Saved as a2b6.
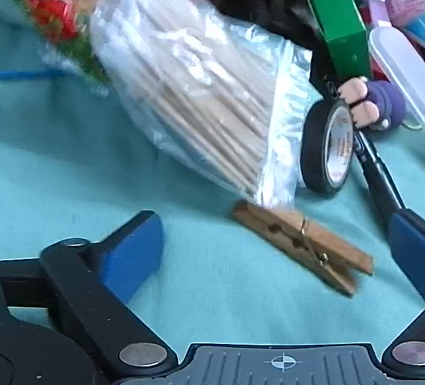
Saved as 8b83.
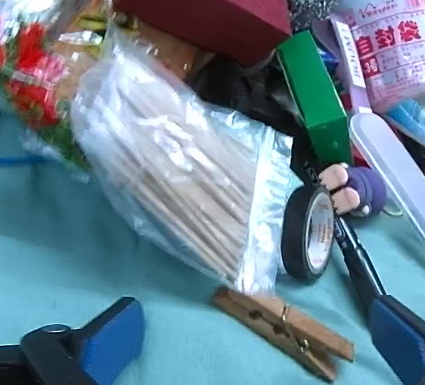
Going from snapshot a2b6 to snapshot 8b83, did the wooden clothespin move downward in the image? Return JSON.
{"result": "yes"}
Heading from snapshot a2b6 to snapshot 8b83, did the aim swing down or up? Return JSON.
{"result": "up"}
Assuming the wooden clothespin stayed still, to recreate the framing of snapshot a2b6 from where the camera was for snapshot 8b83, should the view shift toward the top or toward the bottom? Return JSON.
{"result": "toward the bottom"}
